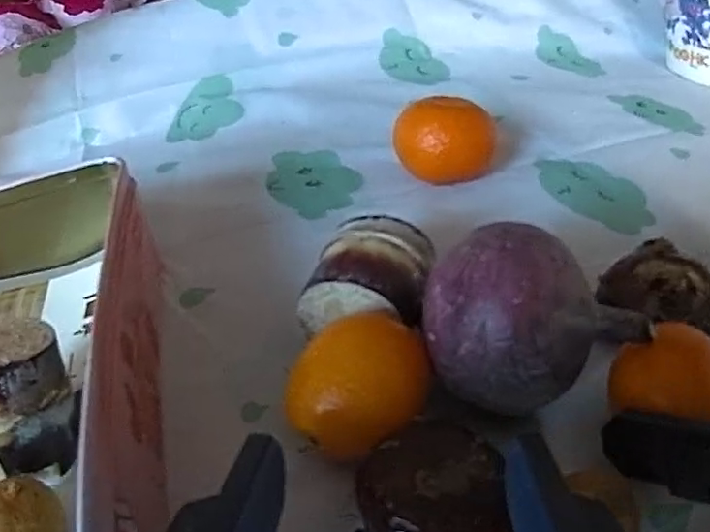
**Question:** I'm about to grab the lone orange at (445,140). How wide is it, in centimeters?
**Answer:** 4.7

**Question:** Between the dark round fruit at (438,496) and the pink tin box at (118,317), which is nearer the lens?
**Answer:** dark round fruit

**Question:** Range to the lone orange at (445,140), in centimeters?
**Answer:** 25.0

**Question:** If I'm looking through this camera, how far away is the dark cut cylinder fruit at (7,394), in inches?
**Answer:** 5.2

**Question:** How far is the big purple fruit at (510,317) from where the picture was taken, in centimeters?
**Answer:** 14.0

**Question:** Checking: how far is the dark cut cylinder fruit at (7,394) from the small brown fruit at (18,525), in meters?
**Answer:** 0.035

